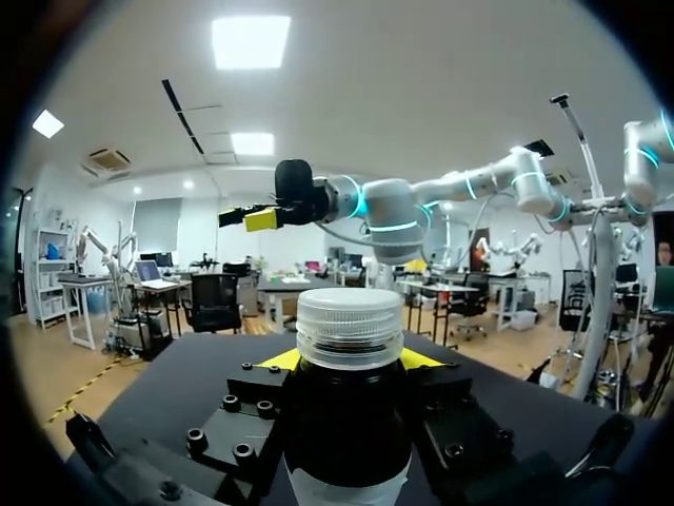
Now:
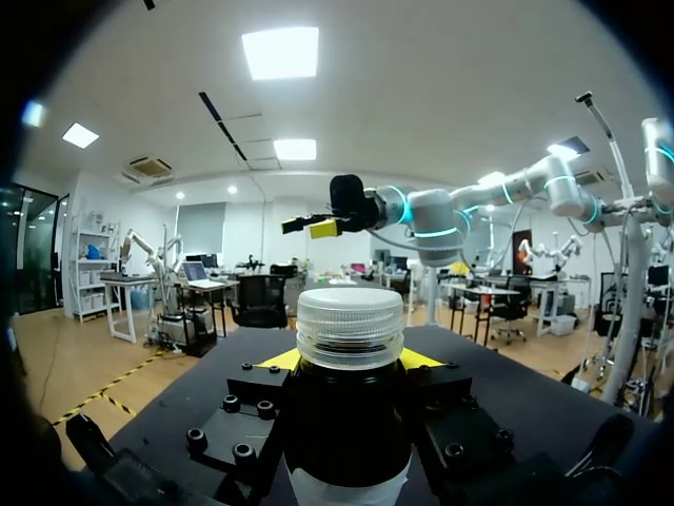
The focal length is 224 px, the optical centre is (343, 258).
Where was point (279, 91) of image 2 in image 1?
[241, 81]
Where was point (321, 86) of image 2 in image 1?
[285, 79]
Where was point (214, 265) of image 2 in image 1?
[169, 264]
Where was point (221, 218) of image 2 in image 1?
[177, 215]
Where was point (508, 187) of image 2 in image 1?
[472, 181]
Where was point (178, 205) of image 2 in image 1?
[135, 200]
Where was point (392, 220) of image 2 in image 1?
[344, 213]
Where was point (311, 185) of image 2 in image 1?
[266, 180]
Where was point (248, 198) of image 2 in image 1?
[203, 194]
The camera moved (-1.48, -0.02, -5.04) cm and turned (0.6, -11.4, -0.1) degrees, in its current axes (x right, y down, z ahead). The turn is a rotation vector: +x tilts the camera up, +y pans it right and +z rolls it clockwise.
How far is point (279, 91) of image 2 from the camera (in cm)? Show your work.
Match in image 1: (241, 81)
Lens distortion: too large to triangulate
Depth by eye ≈ 143.2 cm
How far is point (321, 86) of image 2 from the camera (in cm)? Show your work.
Match in image 1: (285, 79)
Lens distortion: too large to triangulate
Depth by eye ≈ 144.0 cm
